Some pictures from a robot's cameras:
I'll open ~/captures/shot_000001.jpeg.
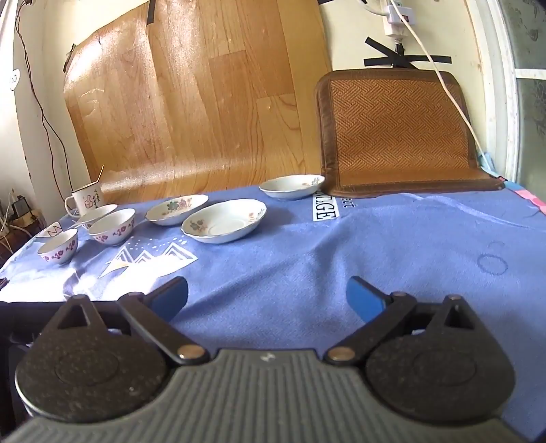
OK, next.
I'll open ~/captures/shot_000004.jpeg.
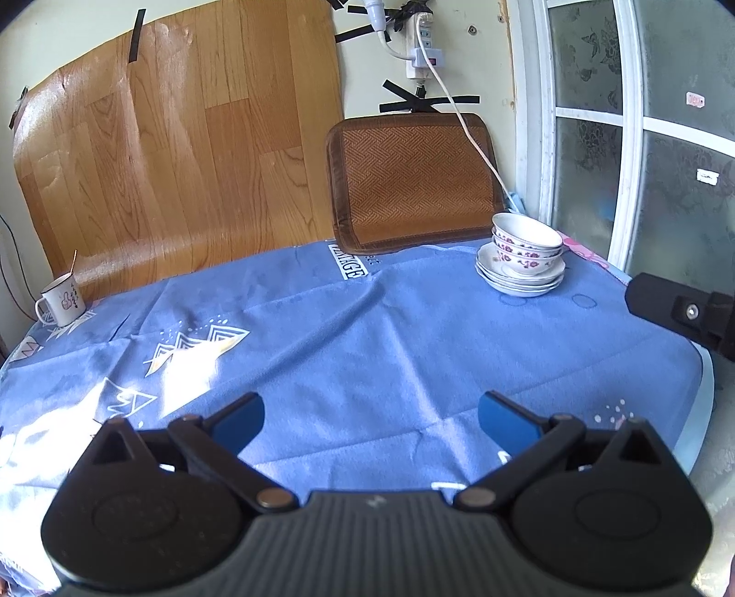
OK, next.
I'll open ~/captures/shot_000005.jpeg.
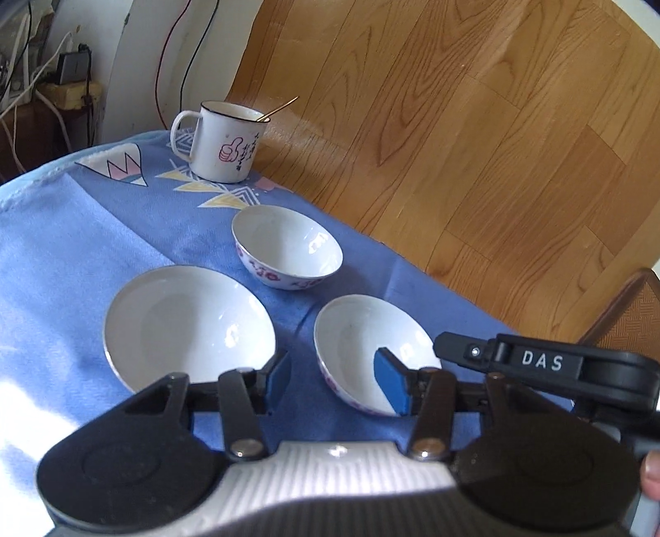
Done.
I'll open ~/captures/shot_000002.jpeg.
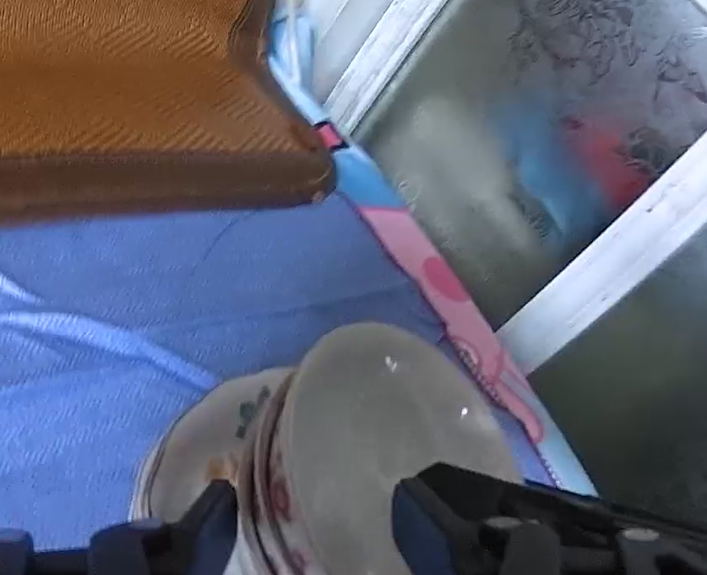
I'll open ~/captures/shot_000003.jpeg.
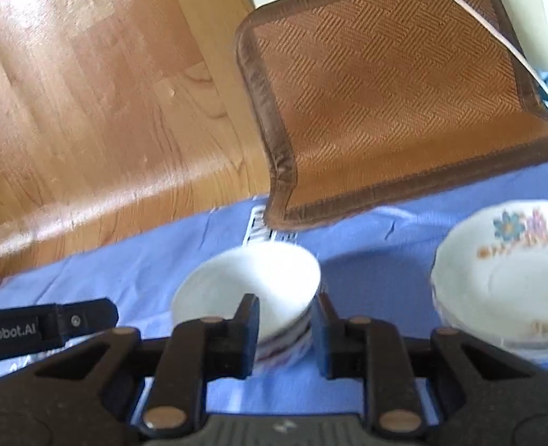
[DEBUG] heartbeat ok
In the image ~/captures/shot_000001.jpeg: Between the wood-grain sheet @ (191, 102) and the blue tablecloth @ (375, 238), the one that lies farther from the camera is the wood-grain sheet.
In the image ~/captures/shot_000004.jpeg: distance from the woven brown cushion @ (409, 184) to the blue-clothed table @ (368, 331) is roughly 41.5 cm
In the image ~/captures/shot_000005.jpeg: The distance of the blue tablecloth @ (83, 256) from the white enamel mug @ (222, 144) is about 20.0 cm.
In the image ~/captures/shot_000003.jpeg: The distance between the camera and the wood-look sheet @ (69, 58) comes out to 50.3 cm.
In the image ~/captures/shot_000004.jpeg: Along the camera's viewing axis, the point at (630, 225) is 46.2 cm out.
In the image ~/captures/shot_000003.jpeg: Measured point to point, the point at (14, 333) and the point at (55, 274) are 49.6 cm apart.
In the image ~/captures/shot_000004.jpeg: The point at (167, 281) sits 57.9 cm from the camera.
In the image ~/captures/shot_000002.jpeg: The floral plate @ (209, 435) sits 17.4 cm from the camera.
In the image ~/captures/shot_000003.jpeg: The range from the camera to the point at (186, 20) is 47.3 cm.
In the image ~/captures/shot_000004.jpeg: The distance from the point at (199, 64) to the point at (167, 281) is 43.2 cm.
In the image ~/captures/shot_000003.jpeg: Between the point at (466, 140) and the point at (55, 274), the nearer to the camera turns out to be the point at (466, 140).
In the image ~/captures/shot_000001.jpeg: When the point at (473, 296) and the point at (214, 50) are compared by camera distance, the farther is the point at (214, 50).
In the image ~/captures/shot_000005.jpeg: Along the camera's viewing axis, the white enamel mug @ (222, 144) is 30.5 cm out.
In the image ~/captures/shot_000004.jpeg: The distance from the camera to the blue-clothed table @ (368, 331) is 36.3 cm.
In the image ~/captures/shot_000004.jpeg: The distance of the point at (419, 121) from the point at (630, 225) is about 45.3 cm.
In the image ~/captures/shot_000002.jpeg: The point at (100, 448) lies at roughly 18.3 cm from the camera.
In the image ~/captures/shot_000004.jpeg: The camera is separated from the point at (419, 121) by 60.9 cm.
